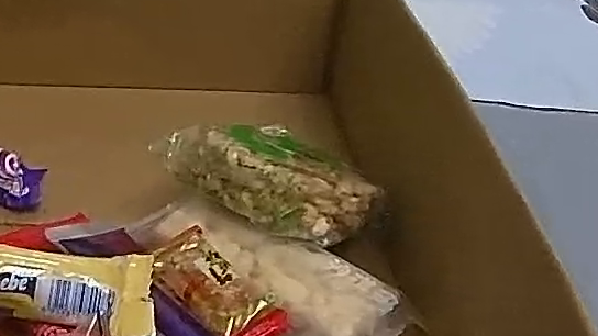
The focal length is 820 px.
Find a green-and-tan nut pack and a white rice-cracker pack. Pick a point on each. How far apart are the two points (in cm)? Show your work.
Green-and-tan nut pack: pixel (277, 186), depth ≈ 34.4 cm
White rice-cracker pack: pixel (327, 301), depth ≈ 31.3 cm
Offset across the image ≈ 4.7 cm
Depth offset = 34.4 - 31.3 = 3.1 cm
Distance = √(offset across the image² + depth offset²) = √(4.7² + 3.1²) = 5.6 cm
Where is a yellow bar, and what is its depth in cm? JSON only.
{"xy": [2, 284], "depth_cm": 29.4}
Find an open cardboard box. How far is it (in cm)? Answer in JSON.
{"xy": [381, 37], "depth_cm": 40.3}
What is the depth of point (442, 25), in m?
0.657
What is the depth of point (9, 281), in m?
0.294
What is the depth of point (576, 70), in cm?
62.1
